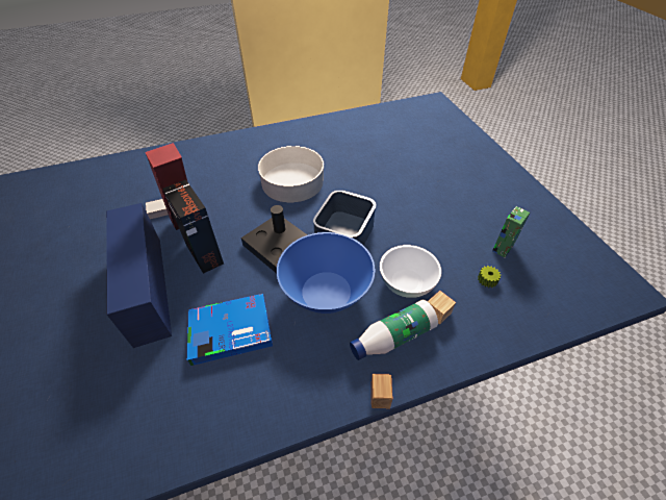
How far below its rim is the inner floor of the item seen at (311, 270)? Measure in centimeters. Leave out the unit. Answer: 6.7
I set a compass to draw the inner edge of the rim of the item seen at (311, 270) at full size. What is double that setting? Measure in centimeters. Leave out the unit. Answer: 15.8
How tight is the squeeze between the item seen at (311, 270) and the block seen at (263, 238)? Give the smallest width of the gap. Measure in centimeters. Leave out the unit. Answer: 2.3
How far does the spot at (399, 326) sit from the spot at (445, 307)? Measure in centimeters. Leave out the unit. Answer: 9.5
